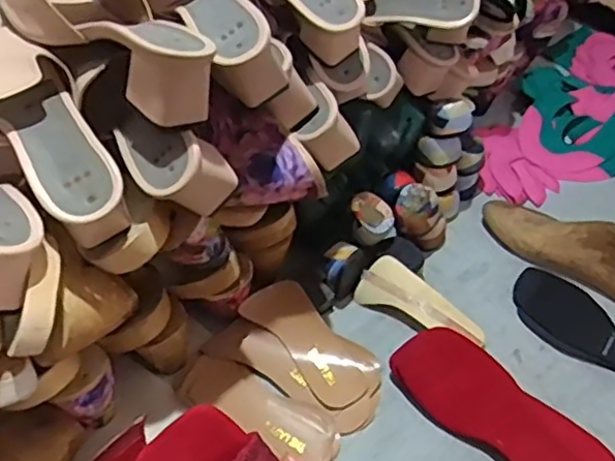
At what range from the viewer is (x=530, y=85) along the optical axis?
3.282 feet

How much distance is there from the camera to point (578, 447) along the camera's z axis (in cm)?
59.1

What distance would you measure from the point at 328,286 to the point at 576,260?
298 millimetres

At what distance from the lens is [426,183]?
82.1 cm

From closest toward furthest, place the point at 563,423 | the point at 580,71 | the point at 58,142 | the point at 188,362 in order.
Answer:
the point at 58,142, the point at 563,423, the point at 188,362, the point at 580,71

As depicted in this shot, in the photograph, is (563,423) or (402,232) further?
(402,232)

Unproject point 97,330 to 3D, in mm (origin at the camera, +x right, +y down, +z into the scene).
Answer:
(-165, 79, 535)

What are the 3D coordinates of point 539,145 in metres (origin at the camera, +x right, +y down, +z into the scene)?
(0.340, -0.126, 0.934)

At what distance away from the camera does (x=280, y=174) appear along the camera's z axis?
1.953 ft

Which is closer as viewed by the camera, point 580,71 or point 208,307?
point 208,307

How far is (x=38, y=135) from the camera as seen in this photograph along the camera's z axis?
519mm

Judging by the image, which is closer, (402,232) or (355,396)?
(355,396)

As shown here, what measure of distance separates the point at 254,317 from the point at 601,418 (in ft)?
1.226

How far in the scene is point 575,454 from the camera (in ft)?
1.907

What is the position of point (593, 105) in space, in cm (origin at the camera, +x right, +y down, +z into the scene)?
(45.5, -19.9, 100.3)

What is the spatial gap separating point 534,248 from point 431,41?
10.93 inches

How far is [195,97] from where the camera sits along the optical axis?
0.489m

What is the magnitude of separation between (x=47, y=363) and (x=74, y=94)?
0.698ft

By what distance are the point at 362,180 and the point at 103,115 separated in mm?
354

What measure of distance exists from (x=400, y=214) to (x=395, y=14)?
0.740 feet

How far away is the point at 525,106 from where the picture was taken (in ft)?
3.257

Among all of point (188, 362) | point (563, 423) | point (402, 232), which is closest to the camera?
point (563, 423)

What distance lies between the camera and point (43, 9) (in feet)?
1.712
